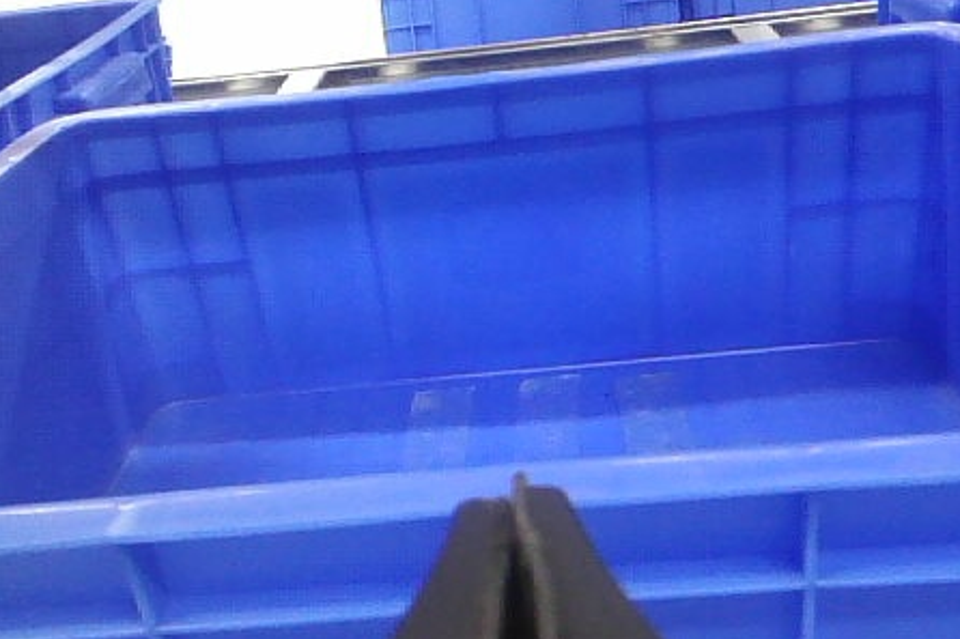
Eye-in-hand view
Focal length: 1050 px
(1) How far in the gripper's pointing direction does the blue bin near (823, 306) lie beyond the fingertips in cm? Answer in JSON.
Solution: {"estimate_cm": 38.5}
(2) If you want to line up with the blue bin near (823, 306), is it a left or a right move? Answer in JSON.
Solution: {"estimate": "right"}
